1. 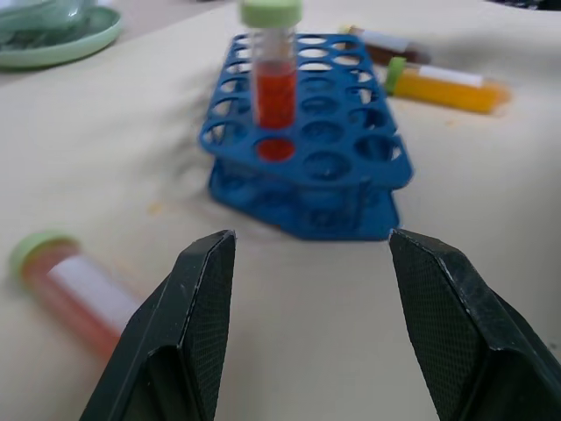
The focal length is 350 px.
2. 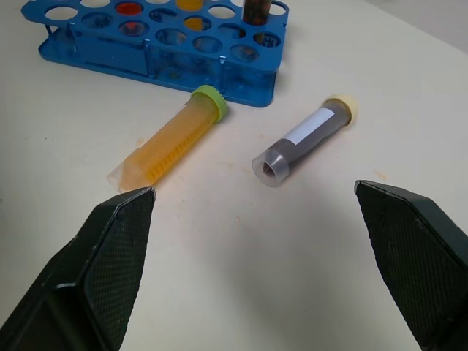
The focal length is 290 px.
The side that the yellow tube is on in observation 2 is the left.
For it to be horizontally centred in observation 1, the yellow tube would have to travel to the left.
